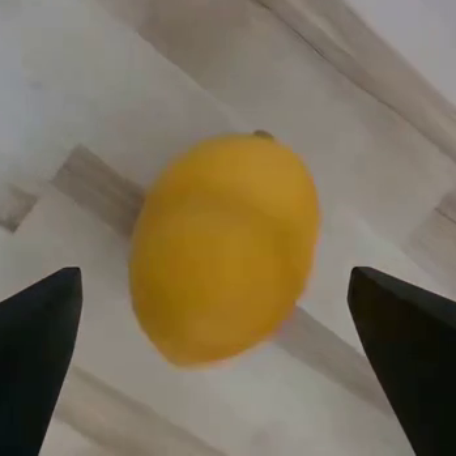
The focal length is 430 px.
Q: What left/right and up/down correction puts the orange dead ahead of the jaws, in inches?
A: left by 0.0 inches, up by 0.3 inches
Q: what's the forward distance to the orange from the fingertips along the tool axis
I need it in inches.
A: 0.3 inches
